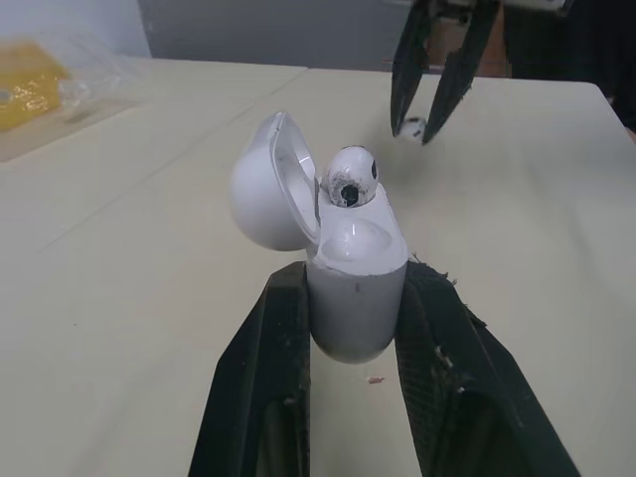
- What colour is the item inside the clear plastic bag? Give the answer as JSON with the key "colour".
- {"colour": "yellow"}
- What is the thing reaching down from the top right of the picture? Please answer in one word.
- Gripper
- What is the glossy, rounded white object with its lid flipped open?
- It is an earbud case.
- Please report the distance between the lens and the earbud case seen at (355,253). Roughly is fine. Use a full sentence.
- The distance between the lens and the earbud case seen at (355,253) is 7cm.
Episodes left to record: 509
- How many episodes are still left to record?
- There are 509 episodes left to record.
